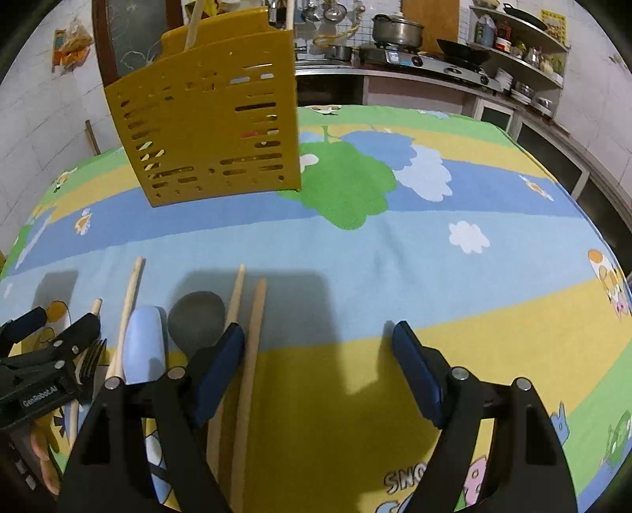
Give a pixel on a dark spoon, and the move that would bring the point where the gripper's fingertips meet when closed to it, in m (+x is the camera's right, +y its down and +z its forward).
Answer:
[195, 319], offset (-0.072, -0.001, -0.004)

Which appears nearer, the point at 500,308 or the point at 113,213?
the point at 500,308

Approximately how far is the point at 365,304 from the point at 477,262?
93 millimetres

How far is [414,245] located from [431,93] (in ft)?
3.537

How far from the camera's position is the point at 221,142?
6.24 inches

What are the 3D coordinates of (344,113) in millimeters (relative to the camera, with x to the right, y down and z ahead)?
(41, -222, 323)

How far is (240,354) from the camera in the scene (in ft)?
0.354

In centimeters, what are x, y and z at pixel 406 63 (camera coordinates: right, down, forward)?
(36.5, -80.0, 70.3)

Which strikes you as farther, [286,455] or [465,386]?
[286,455]

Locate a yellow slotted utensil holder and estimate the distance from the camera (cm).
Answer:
[209,122], 14.4 cm

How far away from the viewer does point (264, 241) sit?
16.2 cm

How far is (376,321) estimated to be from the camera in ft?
0.410

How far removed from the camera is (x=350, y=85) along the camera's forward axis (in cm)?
79.4

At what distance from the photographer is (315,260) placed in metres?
0.151

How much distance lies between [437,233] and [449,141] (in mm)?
206

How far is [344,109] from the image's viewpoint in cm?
33.7

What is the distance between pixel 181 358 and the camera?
0.362 ft

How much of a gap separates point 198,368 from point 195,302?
2.56 inches

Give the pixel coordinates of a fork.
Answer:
[91,357]

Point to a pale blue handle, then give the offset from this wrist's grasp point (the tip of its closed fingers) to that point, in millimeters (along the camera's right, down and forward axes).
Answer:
(143, 343), offset (-99, 11, -24)

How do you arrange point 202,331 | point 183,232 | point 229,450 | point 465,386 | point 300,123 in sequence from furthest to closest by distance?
point 300,123
point 183,232
point 202,331
point 229,450
point 465,386
